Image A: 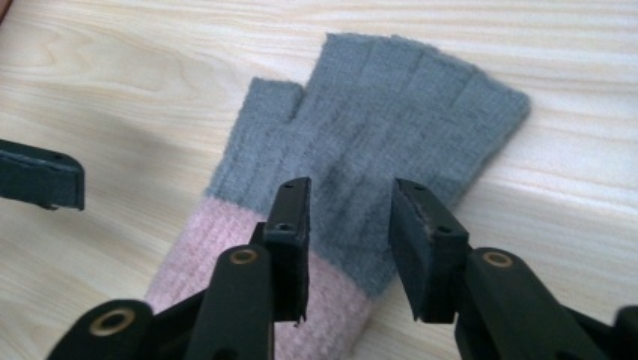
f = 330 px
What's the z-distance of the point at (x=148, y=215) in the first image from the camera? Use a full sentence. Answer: The point at (x=148, y=215) in the first image has a depth from the camera of 189 mm.
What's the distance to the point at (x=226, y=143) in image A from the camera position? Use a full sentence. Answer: The range from the camera to the point at (x=226, y=143) in image A is 184 mm.
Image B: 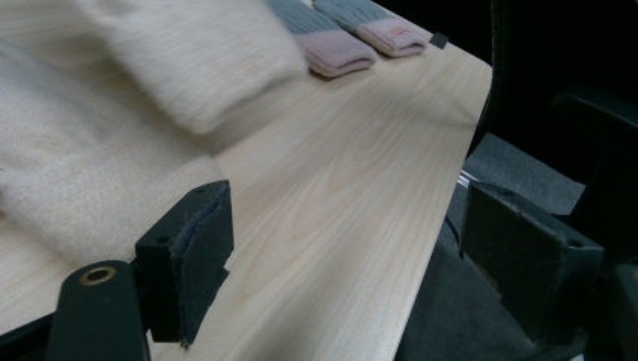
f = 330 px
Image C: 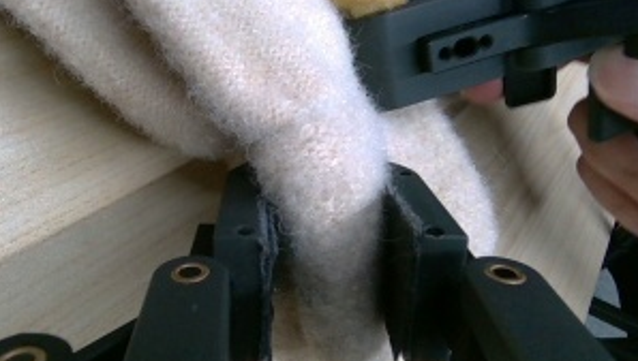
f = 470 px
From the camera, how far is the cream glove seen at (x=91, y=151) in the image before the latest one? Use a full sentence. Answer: The range from the camera to the cream glove seen at (x=91, y=151) in the image before the latest one is 151 mm.
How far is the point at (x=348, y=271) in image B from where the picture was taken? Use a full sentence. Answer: The point at (x=348, y=271) in image B has a depth from the camera of 165 mm.
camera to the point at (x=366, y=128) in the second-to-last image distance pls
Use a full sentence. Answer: The distance from the camera to the point at (x=366, y=128) in the second-to-last image is 251 mm.
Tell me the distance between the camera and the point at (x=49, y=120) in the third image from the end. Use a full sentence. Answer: As far as I can tell, the point at (x=49, y=120) in the third image from the end is 238 mm from the camera.
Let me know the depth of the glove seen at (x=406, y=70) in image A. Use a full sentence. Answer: From the lens, the glove seen at (x=406, y=70) in image A is about 151 mm away.
